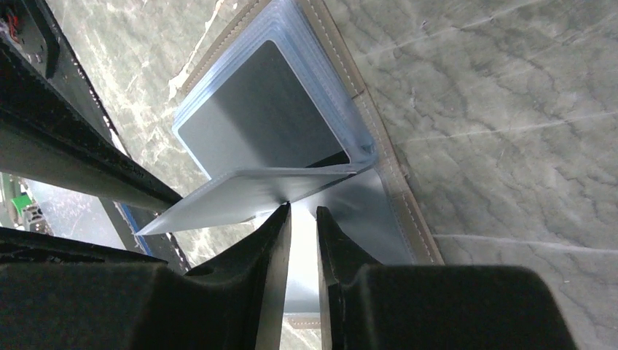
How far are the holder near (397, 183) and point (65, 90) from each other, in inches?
Roughly 14.5 in.
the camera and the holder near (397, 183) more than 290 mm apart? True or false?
False.
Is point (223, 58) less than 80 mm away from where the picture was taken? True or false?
False.
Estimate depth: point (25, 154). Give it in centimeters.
It's 8.6 cm away.
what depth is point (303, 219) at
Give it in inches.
Roughly 6.5 in from the viewpoint.
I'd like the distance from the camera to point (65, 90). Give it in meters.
About 0.329 m from the camera.
